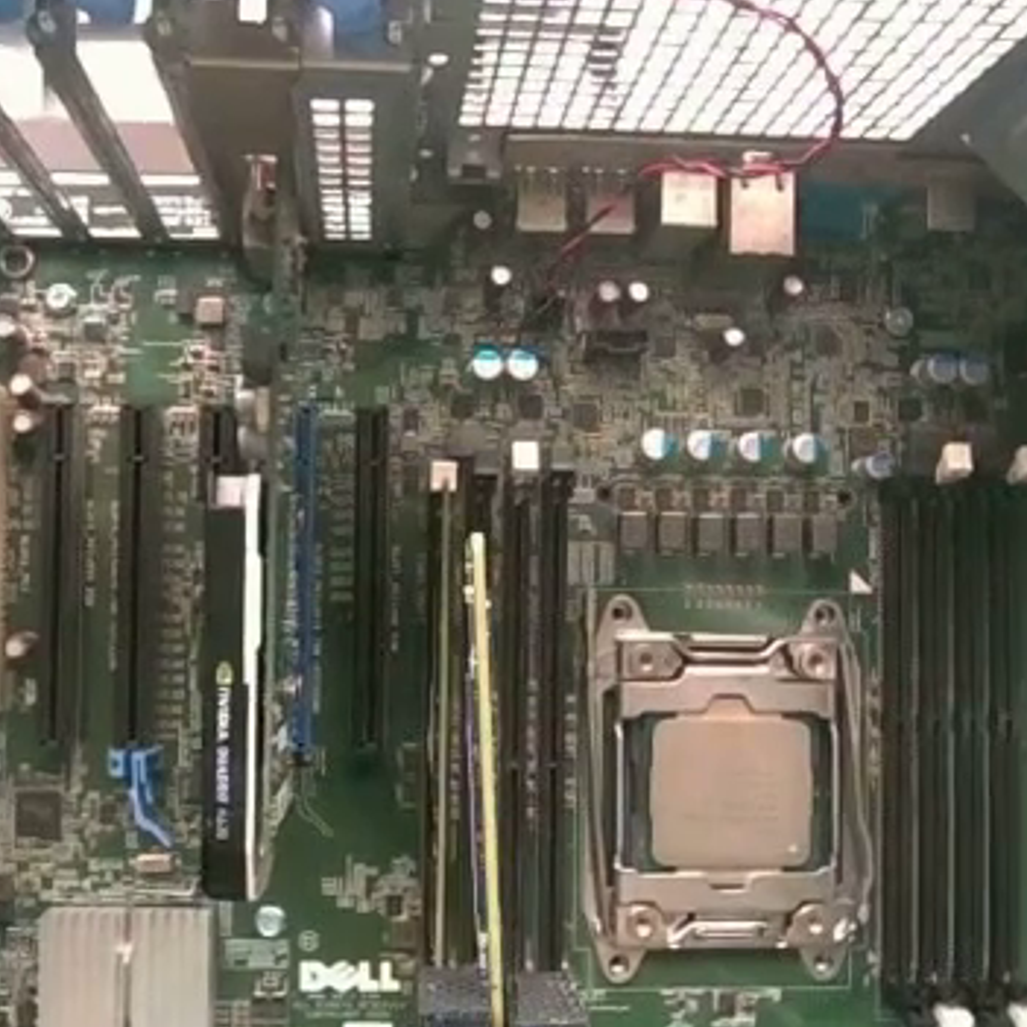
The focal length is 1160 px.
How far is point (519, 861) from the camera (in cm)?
30.9
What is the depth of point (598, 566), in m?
0.314
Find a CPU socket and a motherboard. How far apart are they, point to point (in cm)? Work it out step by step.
CPU socket: pixel (724, 779), depth ~ 30.6 cm
Motherboard: pixel (182, 495), depth ~ 30.9 cm
Difference in the image plane ~ 16.2 cm
Depth difference = 30.9 - 30.6 = 0.3 cm
Straight-line distance = sqrt(difference in the image plane**2 + depth difference**2) = sqrt(16.2**2 + 0.3**2) = 16.2 cm
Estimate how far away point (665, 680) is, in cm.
30.9
